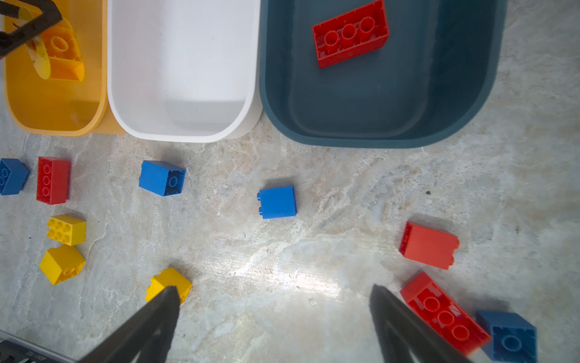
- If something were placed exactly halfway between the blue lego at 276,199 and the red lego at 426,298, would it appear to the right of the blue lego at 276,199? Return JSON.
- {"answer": "yes"}
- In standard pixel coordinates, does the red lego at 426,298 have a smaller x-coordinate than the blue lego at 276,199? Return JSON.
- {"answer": "no"}
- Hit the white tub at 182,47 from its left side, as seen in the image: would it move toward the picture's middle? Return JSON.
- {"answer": "yes"}
